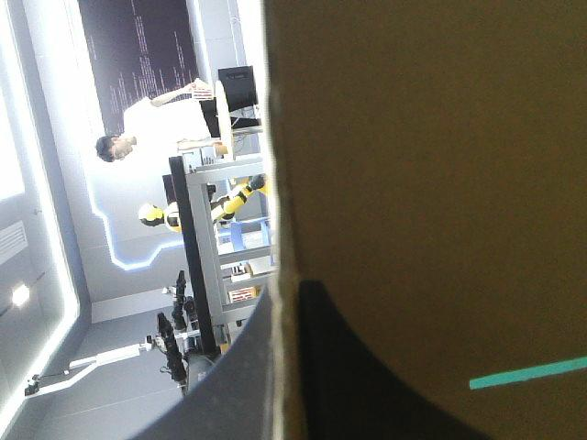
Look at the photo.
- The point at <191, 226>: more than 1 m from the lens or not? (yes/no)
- yes
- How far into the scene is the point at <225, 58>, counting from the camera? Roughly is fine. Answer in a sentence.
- Looking through the camera, the point at <225, 58> is about 4.1 m away.
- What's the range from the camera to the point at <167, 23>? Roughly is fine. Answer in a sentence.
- The depth at the point at <167, 23> is 4.0 m.
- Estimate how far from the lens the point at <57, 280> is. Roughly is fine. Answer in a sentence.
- The camera sees the point at <57, 280> at a depth of 4.1 m.
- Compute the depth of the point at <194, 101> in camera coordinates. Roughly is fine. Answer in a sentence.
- The point at <194, 101> is at a depth of 3.3 m.
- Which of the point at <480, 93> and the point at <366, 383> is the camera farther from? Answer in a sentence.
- Seen from the camera, of the point at <480, 93> and the point at <366, 383> the further one is the point at <480, 93>.
